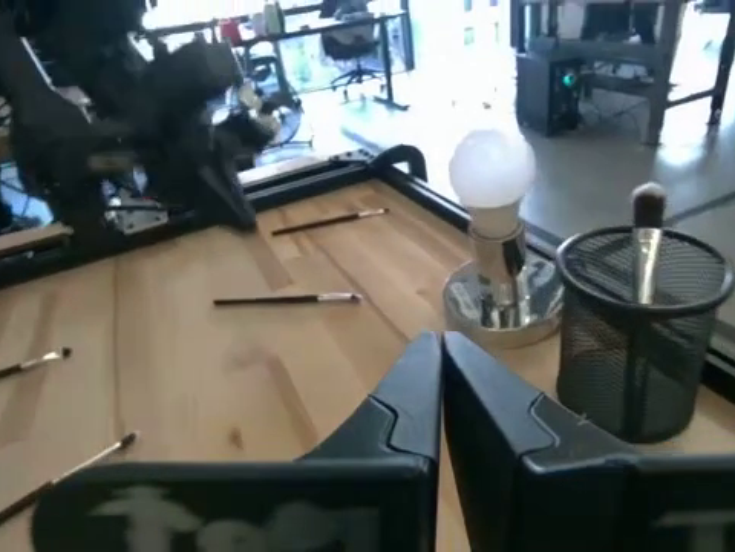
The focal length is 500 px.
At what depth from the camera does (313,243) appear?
562mm

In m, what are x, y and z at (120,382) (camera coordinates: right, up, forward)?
(-0.193, -0.083, 0.402)

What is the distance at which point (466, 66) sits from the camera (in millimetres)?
4617

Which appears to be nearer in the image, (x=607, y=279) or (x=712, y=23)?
(x=607, y=279)

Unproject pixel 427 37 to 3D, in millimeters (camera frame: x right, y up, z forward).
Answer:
(565, 2203, 4548)

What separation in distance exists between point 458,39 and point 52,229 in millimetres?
4583

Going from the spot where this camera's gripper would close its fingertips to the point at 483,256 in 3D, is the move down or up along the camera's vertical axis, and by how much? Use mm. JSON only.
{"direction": "up", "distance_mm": 32}

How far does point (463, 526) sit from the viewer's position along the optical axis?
258mm

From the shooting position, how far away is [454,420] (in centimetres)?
8.7

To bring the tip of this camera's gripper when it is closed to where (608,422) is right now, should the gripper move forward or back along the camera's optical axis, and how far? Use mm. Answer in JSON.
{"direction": "forward", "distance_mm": 173}

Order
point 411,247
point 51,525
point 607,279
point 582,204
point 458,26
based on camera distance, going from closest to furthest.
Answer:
point 51,525
point 607,279
point 411,247
point 582,204
point 458,26

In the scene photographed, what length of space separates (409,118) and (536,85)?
1.074 m

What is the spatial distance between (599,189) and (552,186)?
0.240 m

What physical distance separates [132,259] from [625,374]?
536mm

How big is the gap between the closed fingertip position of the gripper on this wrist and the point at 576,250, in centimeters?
21.5

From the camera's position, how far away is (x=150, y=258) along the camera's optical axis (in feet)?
1.931

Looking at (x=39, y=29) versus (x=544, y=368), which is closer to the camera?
(x=544, y=368)

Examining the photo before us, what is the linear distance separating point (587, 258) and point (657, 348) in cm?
6.7

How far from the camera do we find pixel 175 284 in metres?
0.528

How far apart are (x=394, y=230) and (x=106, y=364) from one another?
1.004ft

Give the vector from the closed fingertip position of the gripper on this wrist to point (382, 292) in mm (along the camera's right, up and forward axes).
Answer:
(-4, 3, 349)

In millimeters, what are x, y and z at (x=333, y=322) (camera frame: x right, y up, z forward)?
(-28, -39, 427)

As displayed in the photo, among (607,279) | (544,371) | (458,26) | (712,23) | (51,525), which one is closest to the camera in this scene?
(51,525)

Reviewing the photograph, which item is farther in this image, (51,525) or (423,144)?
(423,144)

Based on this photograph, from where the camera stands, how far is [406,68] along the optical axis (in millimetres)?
4669

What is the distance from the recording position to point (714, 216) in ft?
6.914

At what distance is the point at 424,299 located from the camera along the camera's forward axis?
435 millimetres
